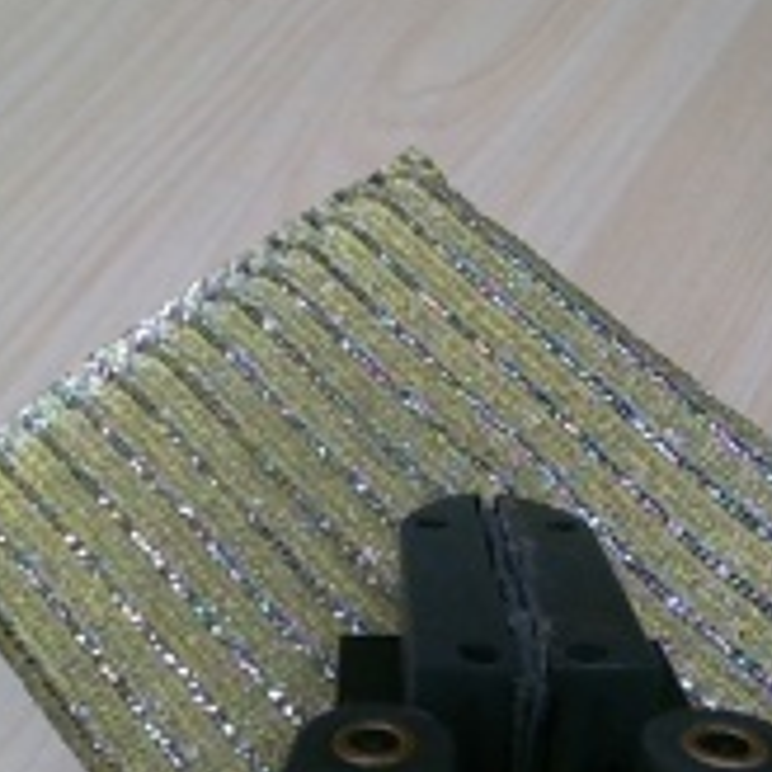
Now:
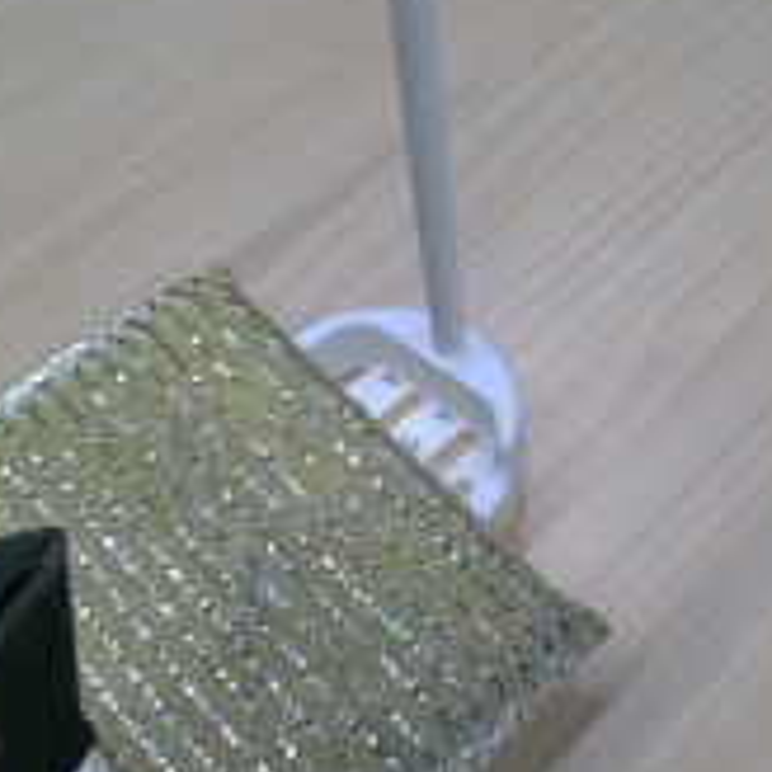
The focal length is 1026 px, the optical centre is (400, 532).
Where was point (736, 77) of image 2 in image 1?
[120, 157]
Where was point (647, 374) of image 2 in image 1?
out of view
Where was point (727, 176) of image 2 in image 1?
[101, 286]
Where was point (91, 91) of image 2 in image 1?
out of view
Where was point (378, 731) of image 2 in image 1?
out of view
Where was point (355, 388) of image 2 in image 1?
out of view
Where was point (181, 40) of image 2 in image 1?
out of view
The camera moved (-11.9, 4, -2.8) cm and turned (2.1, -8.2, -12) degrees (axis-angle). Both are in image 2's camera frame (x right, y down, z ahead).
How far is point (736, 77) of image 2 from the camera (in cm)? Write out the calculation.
Same point in image 1: (120, 157)
Lens distortion: small
Without the rotation = (120, 157) rotated by (-2.1, 8.2, 12) degrees = (351, 174)
Parallax in x = 351 - 736 = -385 px
Pixels from centre = 351 - 400 = -49 px
Depth = (focal length × move right - pixels from centre × move ahead) / parallax = (1026 × (-11.9) - (-49) × (-2.8)) / (-385) = (-12209.4 - 137.2) / (-385) = -12346.6 / (-385) = 32.1 cm
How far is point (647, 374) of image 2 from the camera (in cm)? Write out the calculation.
Same point in image 1: out of view, so can't triangulate
Estimated depth ≈ 26.2 cm
